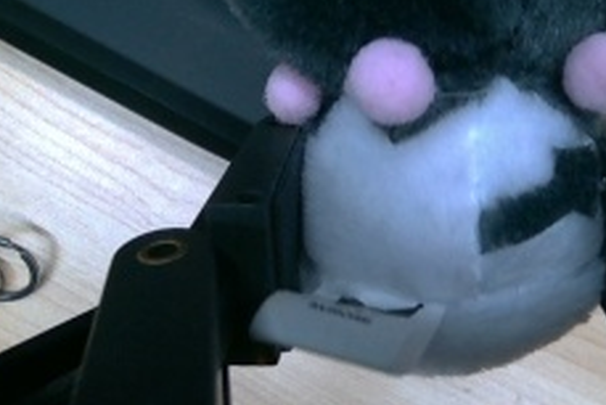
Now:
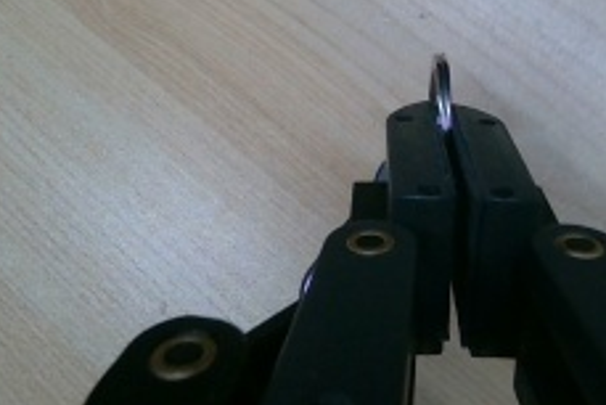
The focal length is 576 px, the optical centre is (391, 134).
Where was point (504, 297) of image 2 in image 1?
on the gripper
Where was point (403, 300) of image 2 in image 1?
on the gripper
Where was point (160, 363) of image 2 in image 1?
on the gripper
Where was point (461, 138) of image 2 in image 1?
on the gripper
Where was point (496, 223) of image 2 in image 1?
on the gripper
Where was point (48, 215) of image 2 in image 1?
out of view
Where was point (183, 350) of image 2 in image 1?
on the gripper
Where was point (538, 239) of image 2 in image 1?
on the gripper
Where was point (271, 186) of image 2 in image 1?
out of view
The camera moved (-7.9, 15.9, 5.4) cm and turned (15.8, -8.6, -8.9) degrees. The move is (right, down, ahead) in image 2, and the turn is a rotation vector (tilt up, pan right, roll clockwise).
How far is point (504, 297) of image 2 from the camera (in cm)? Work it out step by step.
In image 1: it moves with the camera, so can't triangulate
Depth by eye ~ 8.1 cm
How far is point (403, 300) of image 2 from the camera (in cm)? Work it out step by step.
In image 1: it moves with the camera, so can't triangulate
Depth by eye ~ 6.4 cm
